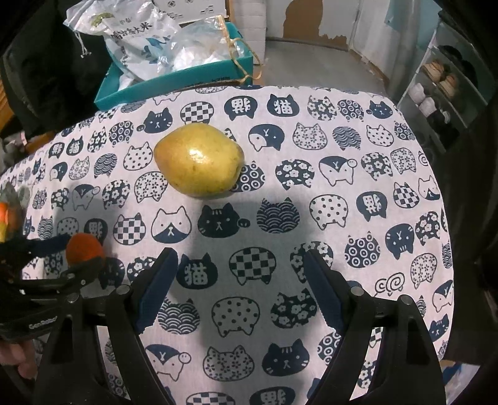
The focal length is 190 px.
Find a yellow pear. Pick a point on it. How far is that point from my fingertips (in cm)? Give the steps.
Where the fingertips would meet: pixel (242, 254), depth ≈ 12.9 cm
Yellow pear: pixel (199, 159), depth ≈ 14.0 cm
Ahead = object depth − fingertip depth = 14.0 − 12.9 = 1.1 cm
Right of the fingertips ≈ -3.2 cm
Down from the fingertips ≈ -6.8 cm
Straight-line distance = √(ahead² + right² + down²) = √(1.1² + (-3.2)² + (-6.8)²) = 7.6 cm
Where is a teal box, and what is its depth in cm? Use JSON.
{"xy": [174, 78], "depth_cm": 29.6}
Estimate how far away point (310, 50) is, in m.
1.00
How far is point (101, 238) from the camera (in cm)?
16.8
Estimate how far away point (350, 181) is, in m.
0.18
